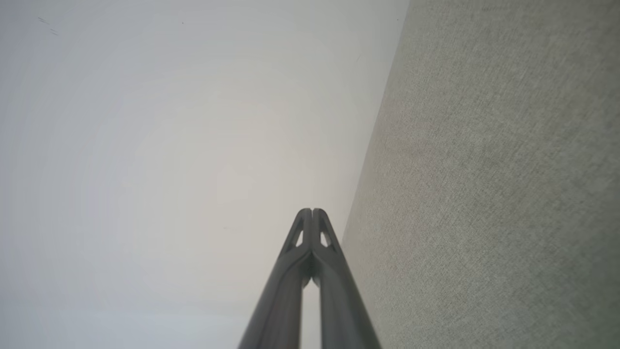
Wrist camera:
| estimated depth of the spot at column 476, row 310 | 0.154m. |
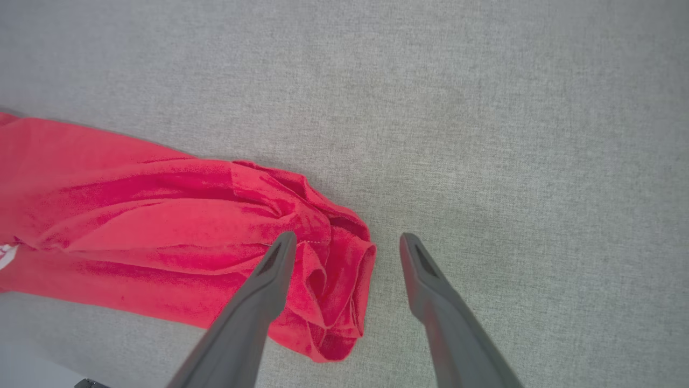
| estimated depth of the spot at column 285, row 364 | 0.180m. |
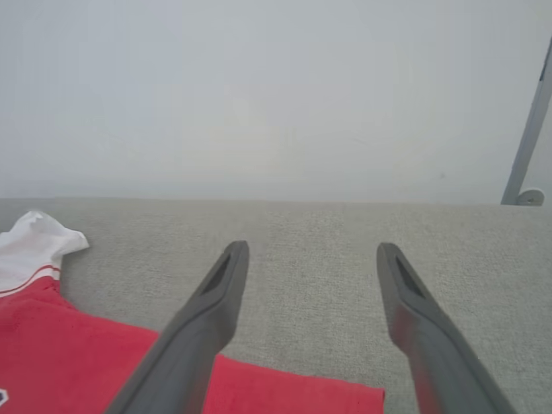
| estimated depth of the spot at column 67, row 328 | 0.244m. |
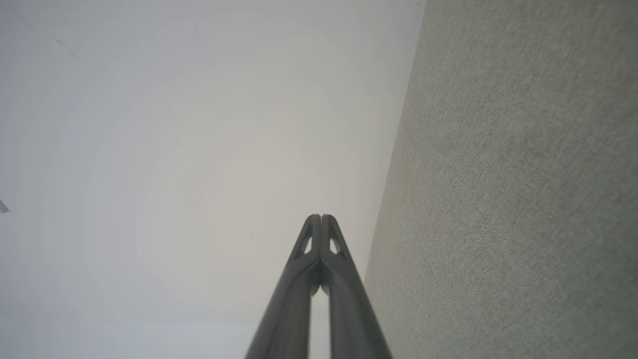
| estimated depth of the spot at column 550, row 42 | 0.123m. |
